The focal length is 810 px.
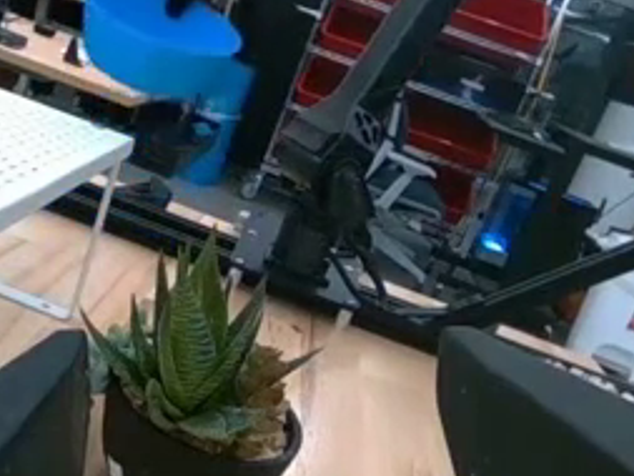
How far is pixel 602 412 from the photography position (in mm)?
84

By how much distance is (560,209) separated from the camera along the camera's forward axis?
3.745 metres

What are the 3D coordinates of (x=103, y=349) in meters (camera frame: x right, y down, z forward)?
(-0.104, 0.054, 0.383)

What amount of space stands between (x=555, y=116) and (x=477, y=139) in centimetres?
34.0

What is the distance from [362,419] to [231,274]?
21.6cm

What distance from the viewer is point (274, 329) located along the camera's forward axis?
69.0 centimetres

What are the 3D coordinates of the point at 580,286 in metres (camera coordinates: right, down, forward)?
(0.230, 0.043, 0.767)

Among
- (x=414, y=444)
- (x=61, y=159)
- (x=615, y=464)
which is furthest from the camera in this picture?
(x=414, y=444)

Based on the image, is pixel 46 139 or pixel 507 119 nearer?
pixel 46 139

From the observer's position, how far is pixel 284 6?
3.814m

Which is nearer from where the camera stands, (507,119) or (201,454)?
(201,454)

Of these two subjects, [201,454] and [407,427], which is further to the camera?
[407,427]

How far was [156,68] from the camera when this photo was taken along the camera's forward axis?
54.0 centimetres

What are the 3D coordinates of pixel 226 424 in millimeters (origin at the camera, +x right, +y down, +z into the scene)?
(-41, 82, 357)

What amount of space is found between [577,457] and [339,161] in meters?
0.667

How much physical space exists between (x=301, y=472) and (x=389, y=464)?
77 millimetres

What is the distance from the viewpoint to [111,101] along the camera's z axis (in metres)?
2.028

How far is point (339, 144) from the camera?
2.384 ft

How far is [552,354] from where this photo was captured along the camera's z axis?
86.7 centimetres

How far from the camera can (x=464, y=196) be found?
393.5 cm

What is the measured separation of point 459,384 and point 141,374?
0.287 m

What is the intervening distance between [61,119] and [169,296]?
186 millimetres

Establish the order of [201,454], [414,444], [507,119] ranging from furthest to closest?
[507,119], [414,444], [201,454]
